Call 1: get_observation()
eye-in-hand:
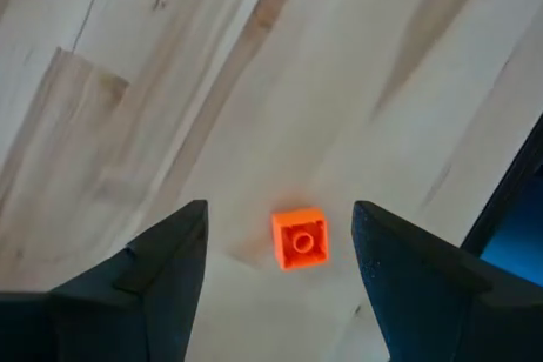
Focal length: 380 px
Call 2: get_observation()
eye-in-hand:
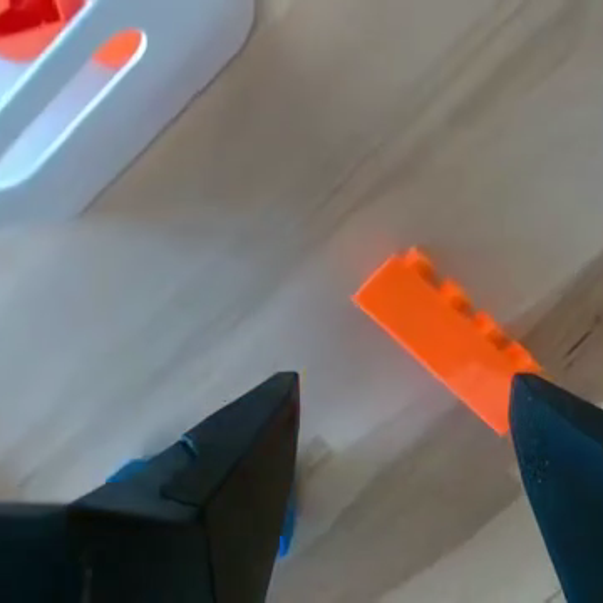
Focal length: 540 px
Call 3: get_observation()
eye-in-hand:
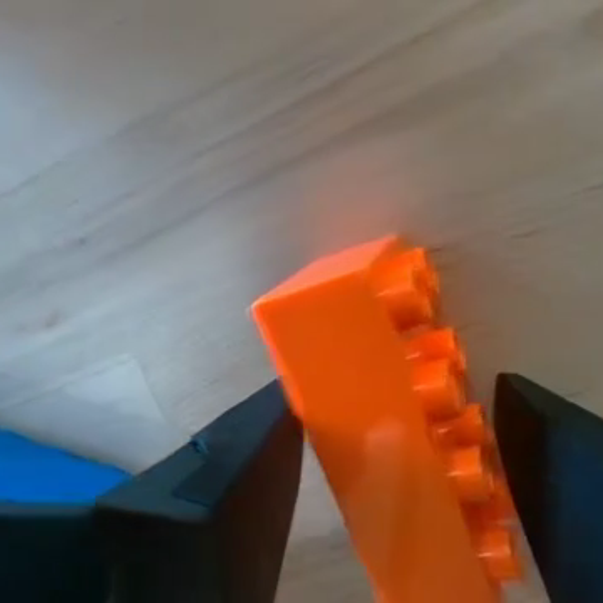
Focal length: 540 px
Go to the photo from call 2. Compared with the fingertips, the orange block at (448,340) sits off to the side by 1.6 centimeters to the right.
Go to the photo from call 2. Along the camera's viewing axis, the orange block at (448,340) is 16.8 centimeters out.
